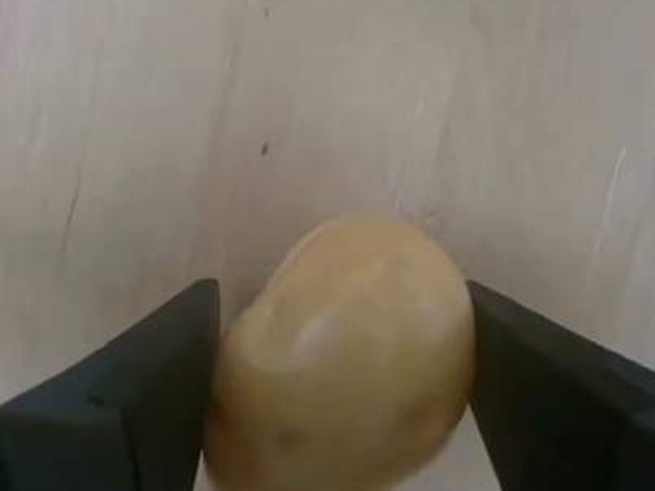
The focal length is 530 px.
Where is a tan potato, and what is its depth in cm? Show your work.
Pixel: (346, 369)
Opposite edges: (249, 306), (434, 454)
Size in pixels = sqrt((434 - 249)**2 + (454 - 306)**2) = 237 px
Physical size ~ 4.0 cm
Distance = focal length * physical size / size in pixels = 530 * 4.0 / 237 = 8.9 cm
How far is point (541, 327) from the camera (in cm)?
8.2
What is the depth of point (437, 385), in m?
0.085
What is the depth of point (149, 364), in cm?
7.0
